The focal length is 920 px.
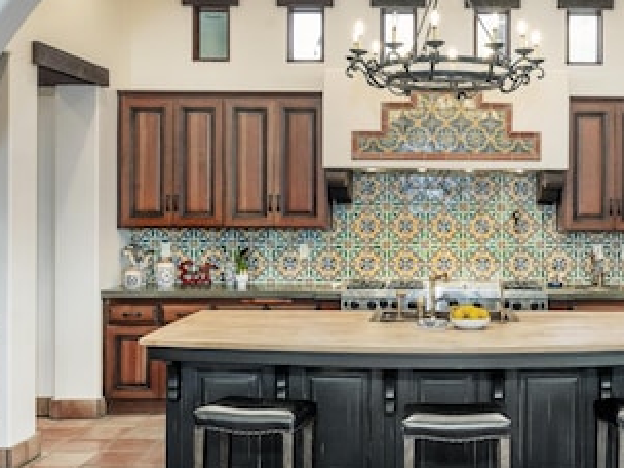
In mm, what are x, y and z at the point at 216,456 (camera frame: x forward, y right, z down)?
(4753, -467, 1115)

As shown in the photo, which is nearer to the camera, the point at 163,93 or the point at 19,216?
the point at 19,216

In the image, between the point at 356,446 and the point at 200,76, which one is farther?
the point at 200,76

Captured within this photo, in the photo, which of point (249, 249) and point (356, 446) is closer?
point (356, 446)

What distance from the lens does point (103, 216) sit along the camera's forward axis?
726cm

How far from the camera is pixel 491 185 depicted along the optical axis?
292 inches

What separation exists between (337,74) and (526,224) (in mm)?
1954

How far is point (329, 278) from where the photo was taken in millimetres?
7530

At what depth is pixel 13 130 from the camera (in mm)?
5688

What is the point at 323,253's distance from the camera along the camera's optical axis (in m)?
7.54

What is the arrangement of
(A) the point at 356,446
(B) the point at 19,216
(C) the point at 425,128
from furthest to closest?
(C) the point at 425,128 > (B) the point at 19,216 > (A) the point at 356,446

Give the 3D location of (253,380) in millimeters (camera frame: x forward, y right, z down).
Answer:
(4711, -283, 733)

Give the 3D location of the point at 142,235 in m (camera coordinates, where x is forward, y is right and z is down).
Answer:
(7.64, -1.33, 0.01)

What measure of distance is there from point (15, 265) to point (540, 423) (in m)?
3.20

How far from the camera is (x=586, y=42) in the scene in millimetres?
7279

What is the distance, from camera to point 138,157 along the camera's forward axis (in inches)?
288

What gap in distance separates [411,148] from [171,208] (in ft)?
6.26

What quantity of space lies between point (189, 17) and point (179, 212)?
1603 mm

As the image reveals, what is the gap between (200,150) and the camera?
727 centimetres

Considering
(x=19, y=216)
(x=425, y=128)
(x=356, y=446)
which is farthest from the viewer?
(x=425, y=128)

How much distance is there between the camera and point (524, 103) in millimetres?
6762

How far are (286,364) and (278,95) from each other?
3.20 m

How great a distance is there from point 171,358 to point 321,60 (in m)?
3.61
